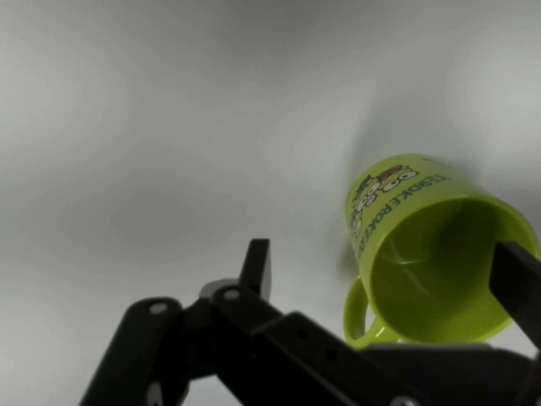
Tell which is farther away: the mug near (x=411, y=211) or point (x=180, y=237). point (x=180, y=237)
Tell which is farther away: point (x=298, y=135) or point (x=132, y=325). point (x=298, y=135)
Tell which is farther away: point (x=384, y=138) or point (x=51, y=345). point (x=51, y=345)
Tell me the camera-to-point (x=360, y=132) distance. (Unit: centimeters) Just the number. 27.1
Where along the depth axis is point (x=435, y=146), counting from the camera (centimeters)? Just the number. 27.1
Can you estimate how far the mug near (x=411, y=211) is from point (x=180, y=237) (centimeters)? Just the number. 17.6
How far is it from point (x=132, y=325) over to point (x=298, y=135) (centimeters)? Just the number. 19.3
